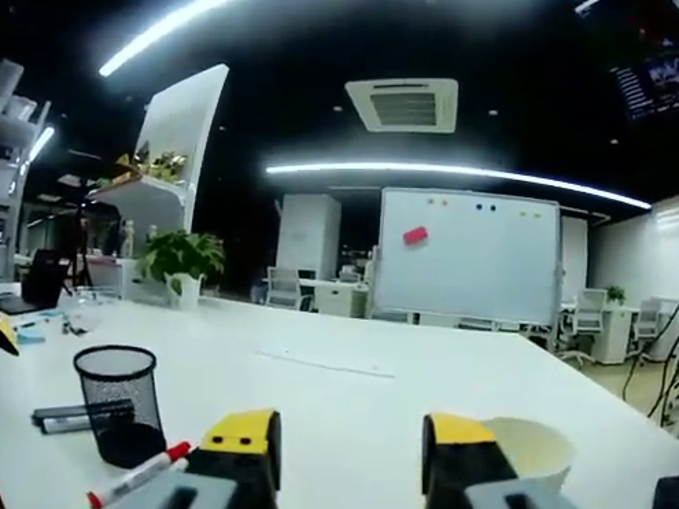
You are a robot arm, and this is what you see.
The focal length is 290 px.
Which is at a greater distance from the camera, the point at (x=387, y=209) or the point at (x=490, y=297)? The point at (x=387, y=209)
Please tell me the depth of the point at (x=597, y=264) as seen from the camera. Approximately 13.9 ft
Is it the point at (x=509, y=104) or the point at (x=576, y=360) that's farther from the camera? The point at (x=576, y=360)
